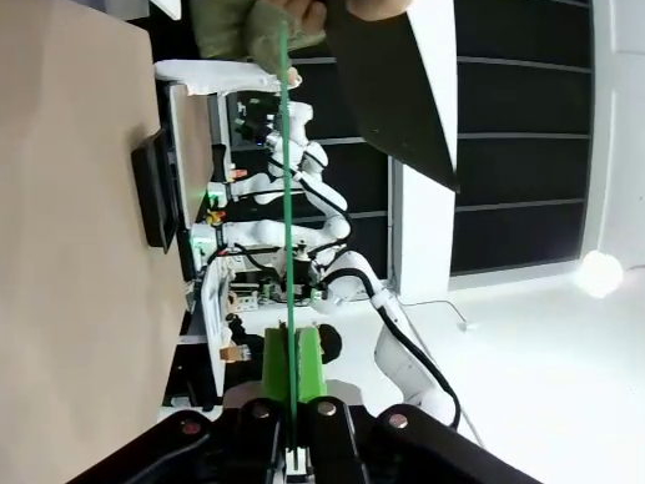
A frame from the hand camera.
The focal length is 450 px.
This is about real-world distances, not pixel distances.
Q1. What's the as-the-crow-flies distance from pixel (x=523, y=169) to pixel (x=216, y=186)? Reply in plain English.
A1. It's about 413 cm.

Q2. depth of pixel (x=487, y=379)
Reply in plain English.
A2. Its depth is about 400 cm.

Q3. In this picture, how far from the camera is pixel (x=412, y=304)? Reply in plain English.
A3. Roughly 538 cm from the viewpoint.

